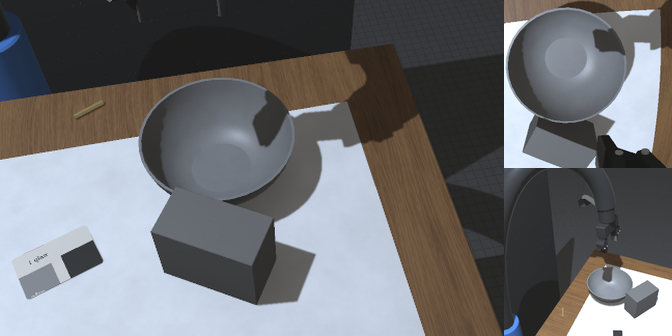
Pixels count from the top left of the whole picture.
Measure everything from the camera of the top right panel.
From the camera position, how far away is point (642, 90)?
0.396m

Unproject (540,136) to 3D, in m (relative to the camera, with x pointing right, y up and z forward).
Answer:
(-0.068, -0.077, 0.312)

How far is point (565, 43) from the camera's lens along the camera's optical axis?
347 millimetres

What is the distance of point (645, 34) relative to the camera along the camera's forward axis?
0.359 meters

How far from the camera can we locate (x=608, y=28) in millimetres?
292

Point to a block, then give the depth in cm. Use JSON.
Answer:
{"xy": [562, 143], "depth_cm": 32.0}

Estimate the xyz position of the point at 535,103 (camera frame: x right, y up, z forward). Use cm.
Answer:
(-8.0, -3.1, 33.6)

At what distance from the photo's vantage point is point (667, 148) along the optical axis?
1.502 feet

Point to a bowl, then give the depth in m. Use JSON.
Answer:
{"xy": [566, 65], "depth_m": 0.360}

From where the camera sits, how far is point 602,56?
34.8cm

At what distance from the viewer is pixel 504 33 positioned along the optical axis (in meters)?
0.334

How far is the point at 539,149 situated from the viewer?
1.055 feet
